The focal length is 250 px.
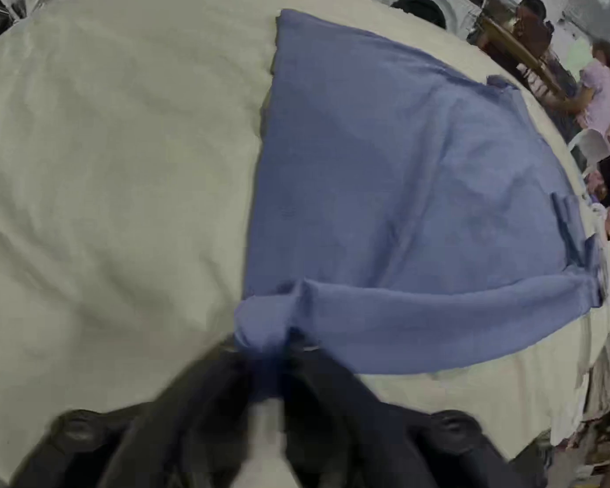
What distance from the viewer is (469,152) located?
245 millimetres

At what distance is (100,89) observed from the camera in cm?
13.5

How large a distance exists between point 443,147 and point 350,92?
114mm

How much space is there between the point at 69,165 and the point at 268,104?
0.16 m

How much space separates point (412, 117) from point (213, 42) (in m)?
0.23

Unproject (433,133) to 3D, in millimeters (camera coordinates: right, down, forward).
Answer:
(142, -112, 231)

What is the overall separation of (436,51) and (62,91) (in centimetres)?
65.9

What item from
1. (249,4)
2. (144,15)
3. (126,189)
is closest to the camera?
(126,189)

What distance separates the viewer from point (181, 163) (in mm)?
139

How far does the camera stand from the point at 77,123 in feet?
0.39

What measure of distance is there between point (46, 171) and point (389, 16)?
2.574 ft

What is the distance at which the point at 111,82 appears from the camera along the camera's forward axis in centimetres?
14.0

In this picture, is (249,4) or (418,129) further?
(249,4)

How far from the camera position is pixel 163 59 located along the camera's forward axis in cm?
16.5

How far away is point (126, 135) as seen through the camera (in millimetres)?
129

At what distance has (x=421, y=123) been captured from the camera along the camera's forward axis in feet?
0.76

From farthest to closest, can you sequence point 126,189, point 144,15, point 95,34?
point 144,15 → point 95,34 → point 126,189

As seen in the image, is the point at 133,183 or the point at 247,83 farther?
the point at 247,83

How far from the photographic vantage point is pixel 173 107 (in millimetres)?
147

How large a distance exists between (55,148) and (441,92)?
0.42 m

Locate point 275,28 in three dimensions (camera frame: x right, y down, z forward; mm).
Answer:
(-26, -274, 239)

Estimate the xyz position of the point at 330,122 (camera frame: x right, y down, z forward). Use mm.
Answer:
(23, -99, 191)

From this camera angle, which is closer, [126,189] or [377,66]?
[126,189]
